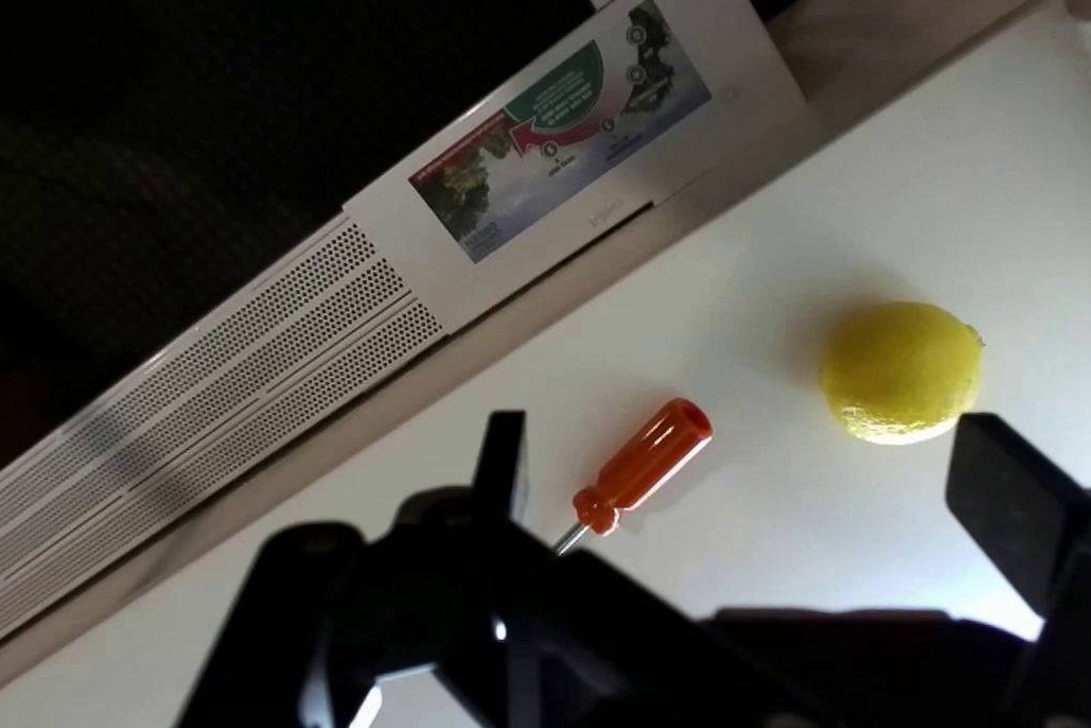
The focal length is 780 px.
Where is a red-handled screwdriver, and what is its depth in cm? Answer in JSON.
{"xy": [656, 452], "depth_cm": 39.6}
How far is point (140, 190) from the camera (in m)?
1.151
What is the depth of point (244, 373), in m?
0.593
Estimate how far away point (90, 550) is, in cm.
65.7
